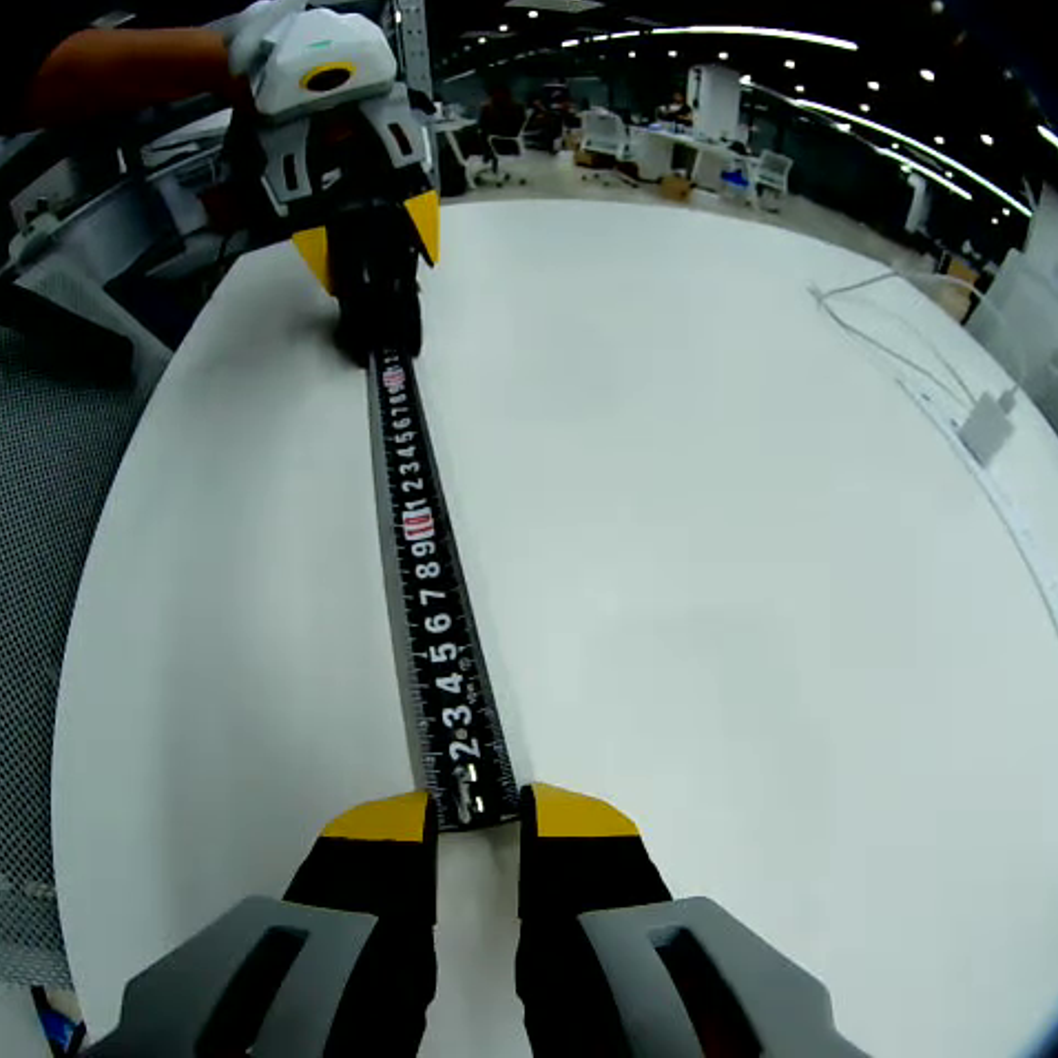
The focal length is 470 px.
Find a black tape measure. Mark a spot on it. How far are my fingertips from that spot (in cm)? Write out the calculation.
Where the fingertips would meet: at (495, 774), depth ≈ 12.5 cm
Black tape measure: at (459, 735), depth ≈ 12.3 cm
Ahead = object depth - fingertip depth = 12.3 - 12.5 = -0.2 cm
Right of the fingertips ≈ -1.0 cm
Down from the fingertips ≈ -1.3 cm
Straight-line distance = √(ahead² + right² + down²) = √((-0.2)² + (-1.0)² + (-1.3)²) = 1.7 cm
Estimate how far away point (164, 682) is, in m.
0.14
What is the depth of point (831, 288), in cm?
35.7
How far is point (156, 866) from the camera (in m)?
0.10
